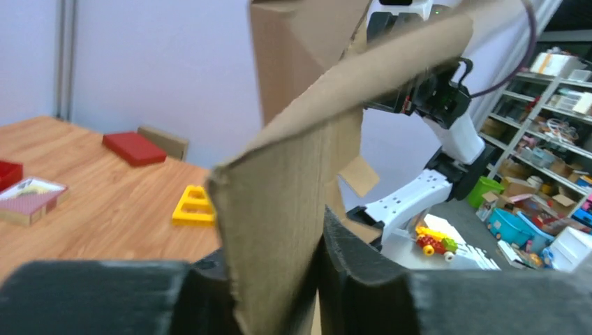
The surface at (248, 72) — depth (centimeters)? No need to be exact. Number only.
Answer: 76
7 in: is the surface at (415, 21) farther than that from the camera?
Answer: Yes.
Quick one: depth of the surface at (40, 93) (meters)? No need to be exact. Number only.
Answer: 0.72
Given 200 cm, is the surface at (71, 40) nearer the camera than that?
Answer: Yes.
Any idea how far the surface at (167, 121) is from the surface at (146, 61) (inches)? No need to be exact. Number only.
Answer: 6
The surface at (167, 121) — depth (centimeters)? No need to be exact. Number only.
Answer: 82
